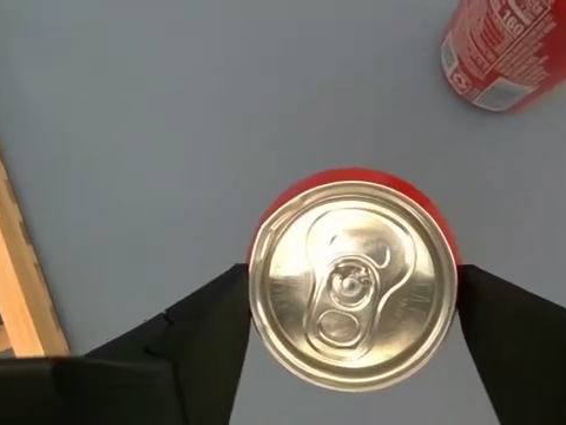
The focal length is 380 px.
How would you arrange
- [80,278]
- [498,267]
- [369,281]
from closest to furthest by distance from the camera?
[369,281] → [498,267] → [80,278]

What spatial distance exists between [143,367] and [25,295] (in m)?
0.229

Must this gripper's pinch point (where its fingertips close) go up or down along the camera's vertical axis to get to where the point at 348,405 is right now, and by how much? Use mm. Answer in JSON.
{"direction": "down", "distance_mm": 98}

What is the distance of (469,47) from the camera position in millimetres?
166

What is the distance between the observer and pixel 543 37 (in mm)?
125

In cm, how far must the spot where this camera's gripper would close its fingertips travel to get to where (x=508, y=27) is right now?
11.2

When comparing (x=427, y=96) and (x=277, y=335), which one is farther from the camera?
(x=427, y=96)

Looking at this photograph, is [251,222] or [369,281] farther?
[251,222]

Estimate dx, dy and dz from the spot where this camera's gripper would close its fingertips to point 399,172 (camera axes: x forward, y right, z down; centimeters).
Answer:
(12.0, 5.1, -4.4)

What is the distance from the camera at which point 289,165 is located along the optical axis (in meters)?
0.238

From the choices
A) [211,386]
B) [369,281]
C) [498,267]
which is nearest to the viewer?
[211,386]

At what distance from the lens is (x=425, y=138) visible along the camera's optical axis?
22.7 cm

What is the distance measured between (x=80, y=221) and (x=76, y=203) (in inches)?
0.46

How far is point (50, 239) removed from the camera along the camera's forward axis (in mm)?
257

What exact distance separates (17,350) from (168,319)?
221 millimetres

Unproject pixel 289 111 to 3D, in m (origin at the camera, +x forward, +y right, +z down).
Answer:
(0.238, 0.005, -0.063)

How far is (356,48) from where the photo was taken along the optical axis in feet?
0.767

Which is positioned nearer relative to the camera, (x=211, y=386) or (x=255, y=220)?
(x=211, y=386)

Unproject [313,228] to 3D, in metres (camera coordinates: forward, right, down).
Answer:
(0.104, 0.008, 0.004)

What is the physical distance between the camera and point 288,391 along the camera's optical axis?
0.770 feet

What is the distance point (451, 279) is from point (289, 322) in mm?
45

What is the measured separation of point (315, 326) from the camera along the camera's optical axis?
4.04 inches

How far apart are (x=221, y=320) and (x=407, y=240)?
53 millimetres

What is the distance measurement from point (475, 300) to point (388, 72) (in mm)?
180

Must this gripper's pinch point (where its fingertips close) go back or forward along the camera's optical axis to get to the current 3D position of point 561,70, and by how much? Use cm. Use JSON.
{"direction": "forward", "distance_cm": 3.0}

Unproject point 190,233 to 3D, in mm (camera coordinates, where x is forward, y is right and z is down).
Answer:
(245, -57, 13)

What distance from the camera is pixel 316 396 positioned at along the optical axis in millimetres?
232
